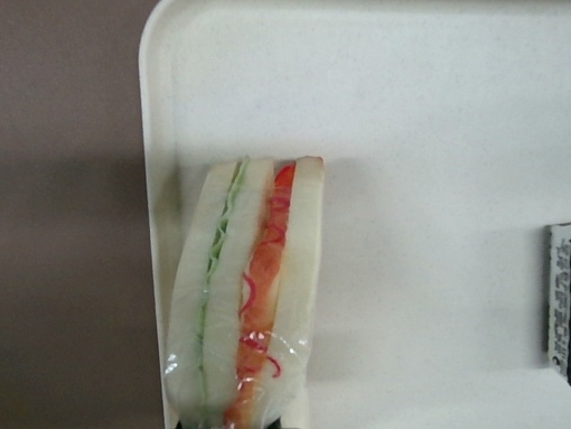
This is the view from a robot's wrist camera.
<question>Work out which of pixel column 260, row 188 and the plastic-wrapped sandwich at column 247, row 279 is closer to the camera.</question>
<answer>The plastic-wrapped sandwich at column 247, row 279 sits closer.</answer>
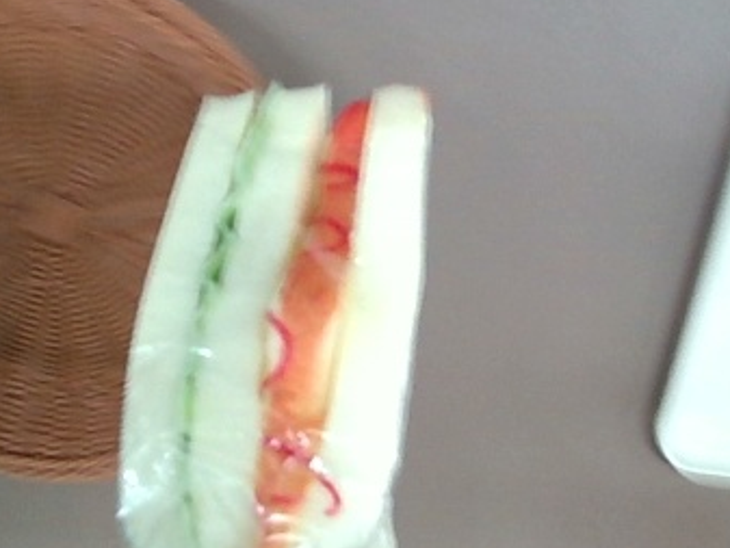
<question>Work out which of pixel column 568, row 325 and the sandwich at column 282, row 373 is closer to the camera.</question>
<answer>The sandwich at column 282, row 373 sits closer.</answer>
